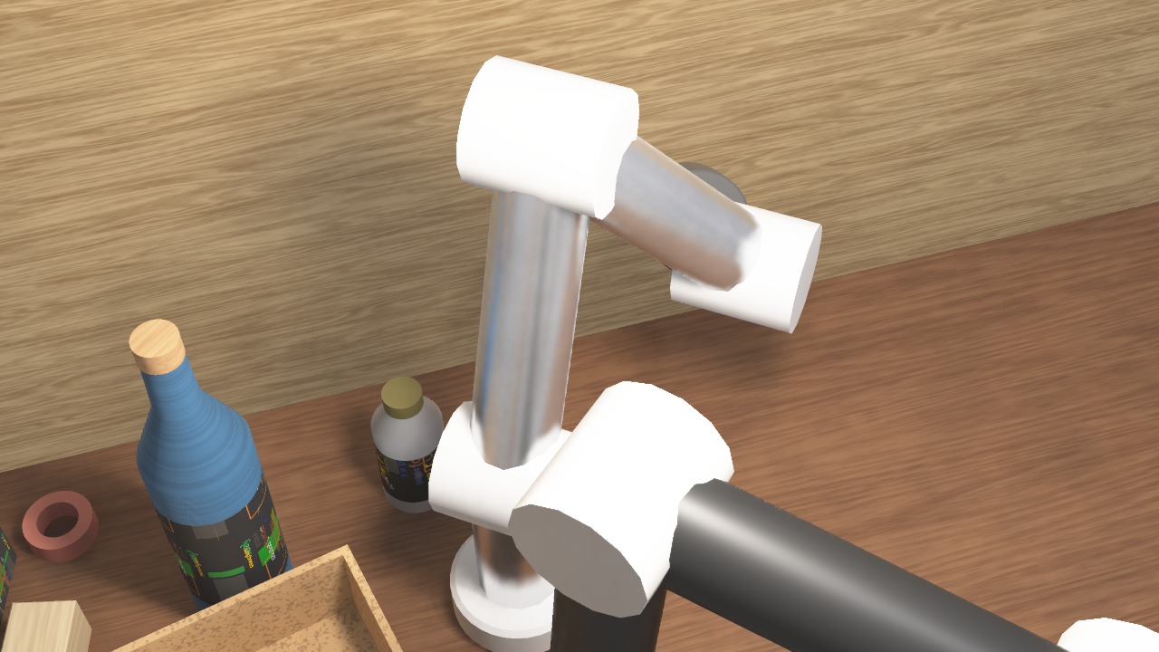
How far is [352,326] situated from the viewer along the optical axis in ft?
5.09

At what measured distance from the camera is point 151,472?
3.194ft

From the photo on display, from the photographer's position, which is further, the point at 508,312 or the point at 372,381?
the point at 372,381

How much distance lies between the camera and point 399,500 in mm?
1172

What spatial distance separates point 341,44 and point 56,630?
1.737ft

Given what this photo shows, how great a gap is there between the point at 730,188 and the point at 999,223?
0.67m

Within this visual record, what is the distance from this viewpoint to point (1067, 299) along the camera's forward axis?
1313mm

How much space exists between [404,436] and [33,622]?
11.53 inches

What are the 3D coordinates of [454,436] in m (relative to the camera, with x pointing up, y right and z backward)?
(-0.072, -0.082, -0.980)

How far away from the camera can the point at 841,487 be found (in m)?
1.19

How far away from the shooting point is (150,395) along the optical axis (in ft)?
3.06

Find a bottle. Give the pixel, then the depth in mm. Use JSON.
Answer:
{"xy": [406, 443], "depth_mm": 1115}

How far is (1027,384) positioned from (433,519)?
504mm

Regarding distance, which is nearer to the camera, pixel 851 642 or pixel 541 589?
pixel 851 642

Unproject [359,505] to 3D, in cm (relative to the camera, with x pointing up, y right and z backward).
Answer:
(-14.2, -17.4, -118.7)

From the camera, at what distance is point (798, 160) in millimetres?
1556

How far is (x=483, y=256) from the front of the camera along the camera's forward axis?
5.020 ft

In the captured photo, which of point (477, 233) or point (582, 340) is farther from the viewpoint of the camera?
point (477, 233)
